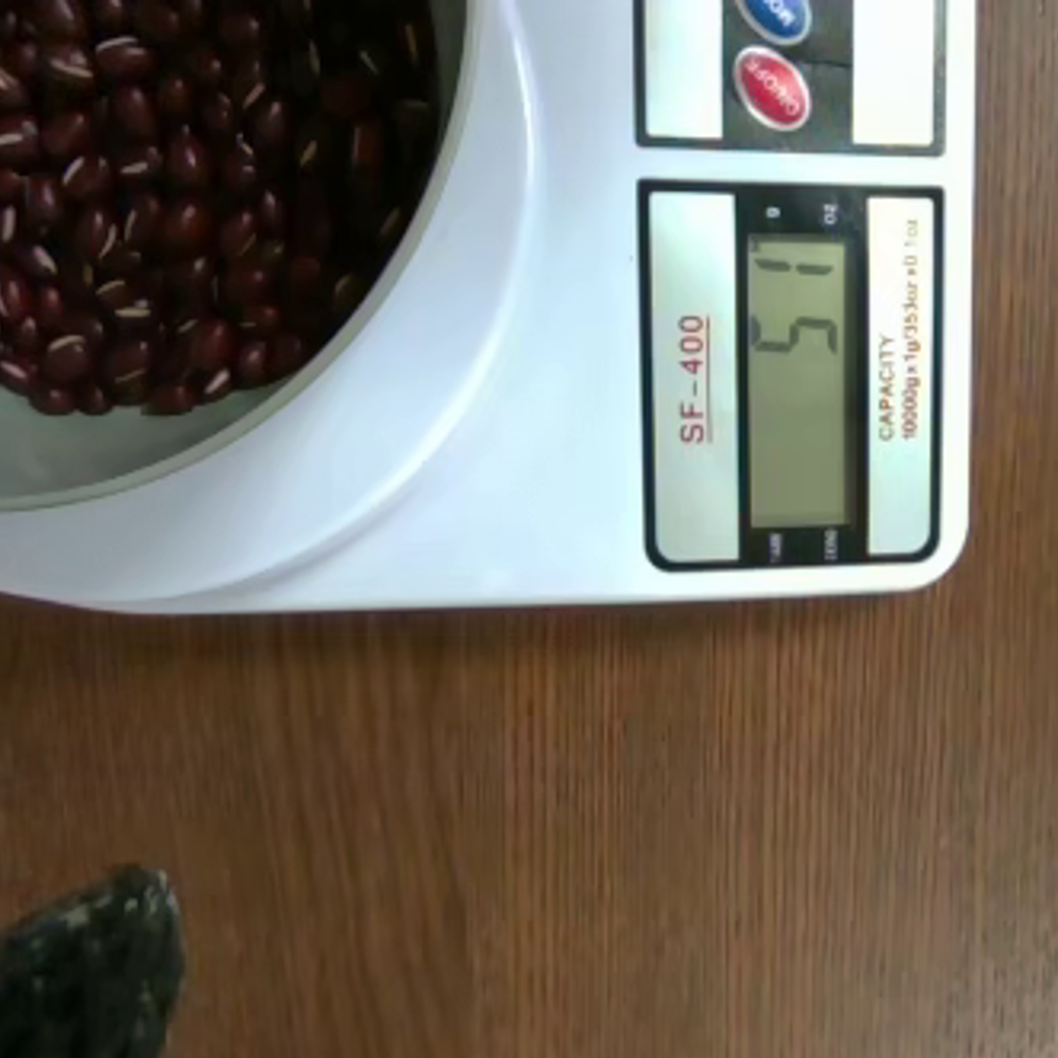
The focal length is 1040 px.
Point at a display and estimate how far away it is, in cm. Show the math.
Location: (800, 465)
Endpoints: (798, 237), (802, 525)
Apparent span = sqrt((802 - 798)^2 + (525 - 237)^2) = 288 px
Physical span ≈ 5.2 cm
Depth = focal length * physical span / apparent span = 1040 * 5.2 / 288 = 18.8 cm
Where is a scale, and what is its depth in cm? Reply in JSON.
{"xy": [631, 413], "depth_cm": 18.5}
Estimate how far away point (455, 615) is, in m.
0.210
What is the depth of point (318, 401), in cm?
16.2
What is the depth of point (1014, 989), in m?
0.227
